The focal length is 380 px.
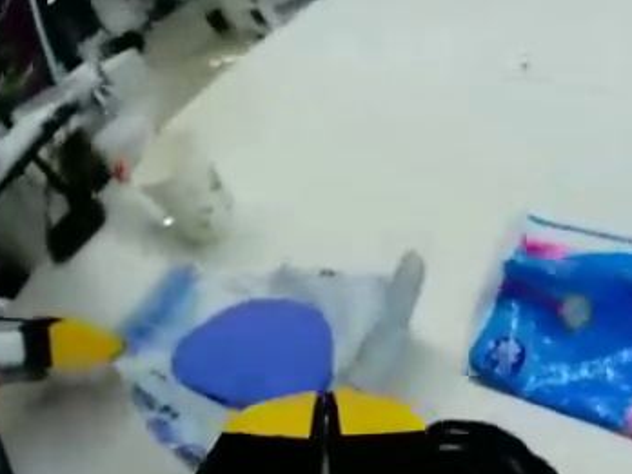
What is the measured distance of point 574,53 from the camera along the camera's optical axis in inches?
12.23

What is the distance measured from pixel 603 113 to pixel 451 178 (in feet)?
0.51

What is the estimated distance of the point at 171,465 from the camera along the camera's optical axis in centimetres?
19.7

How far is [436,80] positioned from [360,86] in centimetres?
9.0

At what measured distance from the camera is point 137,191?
0.46m

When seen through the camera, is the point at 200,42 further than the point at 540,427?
Yes

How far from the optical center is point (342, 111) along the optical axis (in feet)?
1.27

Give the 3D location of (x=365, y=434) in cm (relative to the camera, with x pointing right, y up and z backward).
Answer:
(1.2, -4.6, -8.1)

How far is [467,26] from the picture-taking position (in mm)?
430

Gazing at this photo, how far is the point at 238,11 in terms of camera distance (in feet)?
11.64

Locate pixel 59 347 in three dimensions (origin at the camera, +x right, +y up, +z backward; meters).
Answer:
(-0.154, -0.069, -0.188)

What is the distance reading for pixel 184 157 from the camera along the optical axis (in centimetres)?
27.3

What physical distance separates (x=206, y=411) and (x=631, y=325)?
0.22 metres

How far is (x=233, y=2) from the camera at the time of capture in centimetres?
348.2

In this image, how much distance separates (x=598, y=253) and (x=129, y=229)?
43.3cm

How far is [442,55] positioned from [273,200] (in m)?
0.27

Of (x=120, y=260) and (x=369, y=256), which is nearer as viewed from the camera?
(x=369, y=256)

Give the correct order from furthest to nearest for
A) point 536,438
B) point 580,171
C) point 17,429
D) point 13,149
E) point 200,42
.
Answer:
point 200,42 > point 13,149 > point 17,429 > point 580,171 > point 536,438

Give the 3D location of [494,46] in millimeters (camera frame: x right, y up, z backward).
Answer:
(208, 218, -372)

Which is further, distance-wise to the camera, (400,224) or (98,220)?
(98,220)

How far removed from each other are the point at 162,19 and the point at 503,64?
463.1 cm

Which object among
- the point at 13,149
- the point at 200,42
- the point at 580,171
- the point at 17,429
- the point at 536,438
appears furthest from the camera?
the point at 200,42

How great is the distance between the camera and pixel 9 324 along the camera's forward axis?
0.17 m
